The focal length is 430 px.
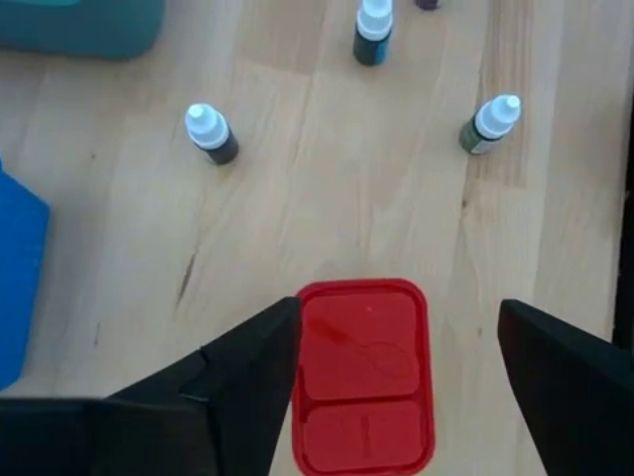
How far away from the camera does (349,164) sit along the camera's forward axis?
234 mm

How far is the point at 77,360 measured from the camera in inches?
8.82

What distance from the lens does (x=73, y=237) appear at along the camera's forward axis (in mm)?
232

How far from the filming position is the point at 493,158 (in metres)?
0.233

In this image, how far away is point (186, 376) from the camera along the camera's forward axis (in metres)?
0.067

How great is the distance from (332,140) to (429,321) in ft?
0.366

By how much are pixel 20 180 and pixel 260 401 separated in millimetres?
221

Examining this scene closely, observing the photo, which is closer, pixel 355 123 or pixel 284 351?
pixel 284 351

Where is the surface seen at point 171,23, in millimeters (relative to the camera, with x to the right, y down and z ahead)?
(-81, -120, 247)

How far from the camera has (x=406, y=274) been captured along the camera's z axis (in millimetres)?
226

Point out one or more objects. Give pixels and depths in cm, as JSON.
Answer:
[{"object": "red tin", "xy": [362, 377], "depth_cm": 14.0}]

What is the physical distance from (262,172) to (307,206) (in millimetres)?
31

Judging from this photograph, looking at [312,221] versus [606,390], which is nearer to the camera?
[606,390]

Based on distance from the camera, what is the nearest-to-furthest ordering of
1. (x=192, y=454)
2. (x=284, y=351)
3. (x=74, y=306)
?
(x=192, y=454)
(x=284, y=351)
(x=74, y=306)

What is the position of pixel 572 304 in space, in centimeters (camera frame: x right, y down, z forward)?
(14.1, 3.7, 22.2)

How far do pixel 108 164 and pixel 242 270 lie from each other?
3.56 inches

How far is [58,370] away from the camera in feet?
0.733

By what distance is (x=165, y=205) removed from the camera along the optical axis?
233 millimetres
